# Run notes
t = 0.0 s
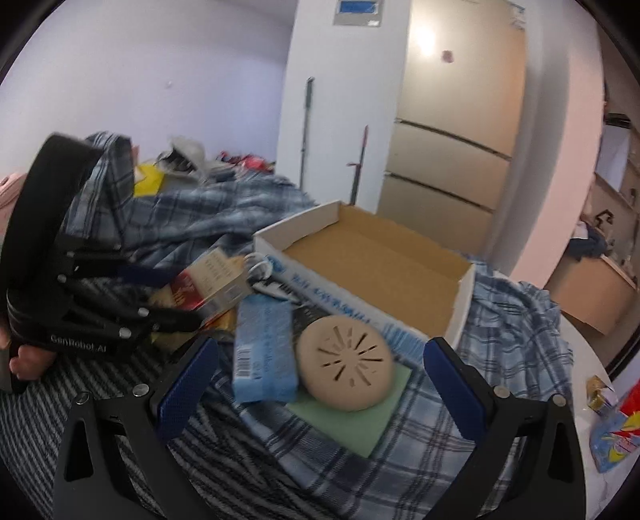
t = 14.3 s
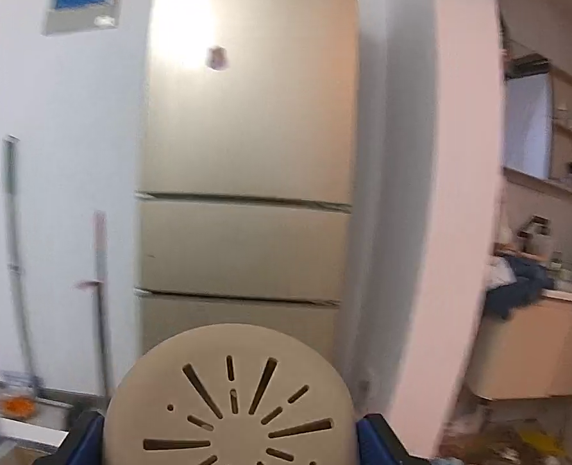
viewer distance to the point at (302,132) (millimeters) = 943
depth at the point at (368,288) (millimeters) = 1512
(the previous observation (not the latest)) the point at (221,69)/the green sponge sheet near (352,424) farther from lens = point at (221,69)
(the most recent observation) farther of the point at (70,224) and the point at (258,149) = point at (70,224)
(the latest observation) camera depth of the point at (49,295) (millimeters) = 1411
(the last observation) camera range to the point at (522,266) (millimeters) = 1123
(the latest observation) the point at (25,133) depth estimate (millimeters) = 1323
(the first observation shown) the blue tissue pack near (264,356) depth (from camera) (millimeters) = 148
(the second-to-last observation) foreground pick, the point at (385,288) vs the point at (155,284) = point at (155,284)
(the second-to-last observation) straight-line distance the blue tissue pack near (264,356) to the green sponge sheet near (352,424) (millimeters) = 78
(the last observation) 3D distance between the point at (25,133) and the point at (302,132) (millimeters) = 1152
